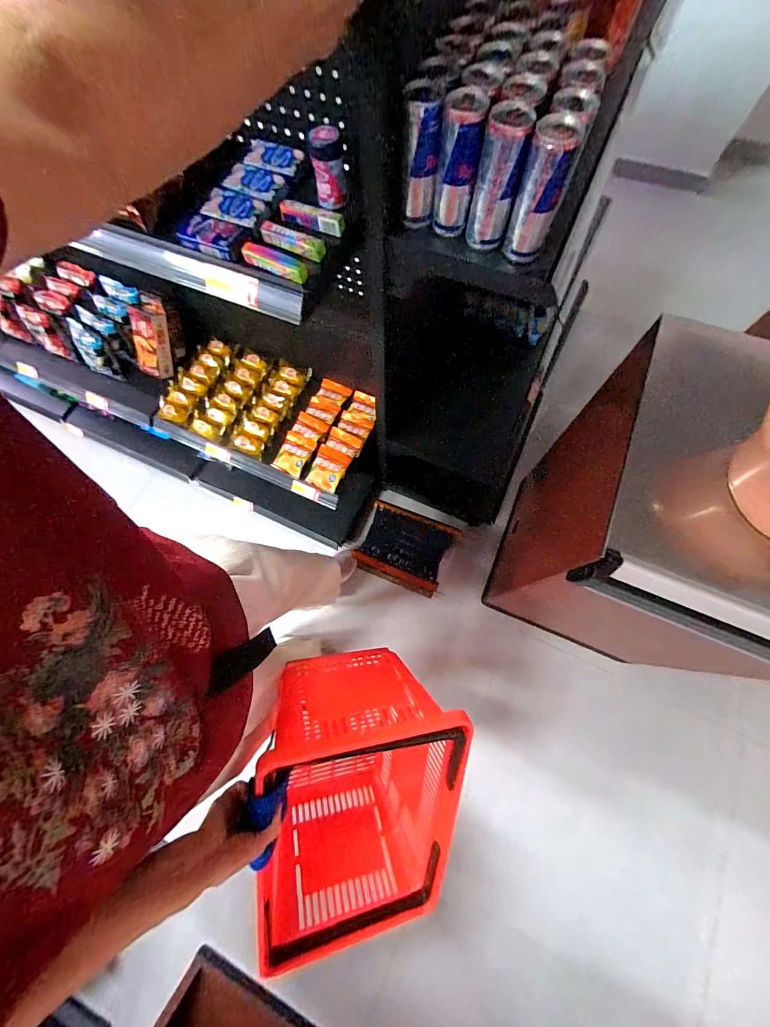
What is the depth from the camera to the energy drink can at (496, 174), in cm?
47.9
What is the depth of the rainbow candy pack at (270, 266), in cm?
52.4
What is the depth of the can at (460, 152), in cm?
49.4
